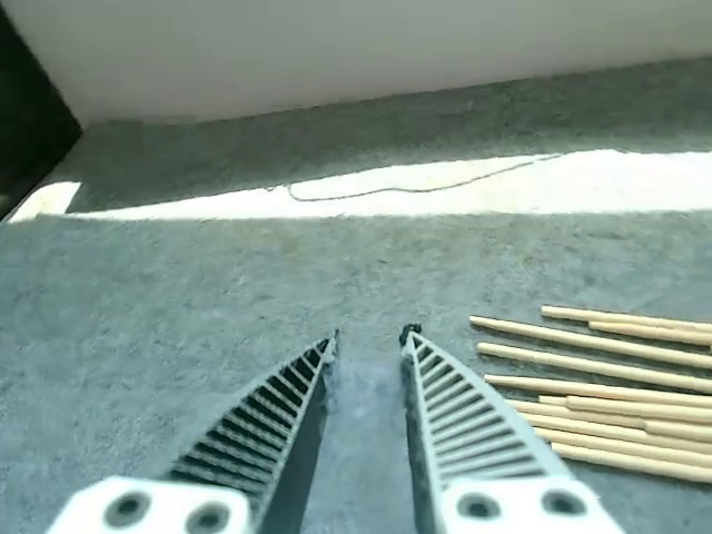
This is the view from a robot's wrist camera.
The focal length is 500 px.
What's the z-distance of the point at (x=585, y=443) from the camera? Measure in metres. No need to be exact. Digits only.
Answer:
0.22
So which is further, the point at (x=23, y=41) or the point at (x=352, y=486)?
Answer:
point at (x=23, y=41)
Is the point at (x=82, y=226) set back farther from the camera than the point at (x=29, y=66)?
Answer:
no
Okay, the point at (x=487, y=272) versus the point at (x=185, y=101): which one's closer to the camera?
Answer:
point at (x=487, y=272)
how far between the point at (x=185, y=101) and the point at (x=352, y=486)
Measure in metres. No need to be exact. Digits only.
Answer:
0.44
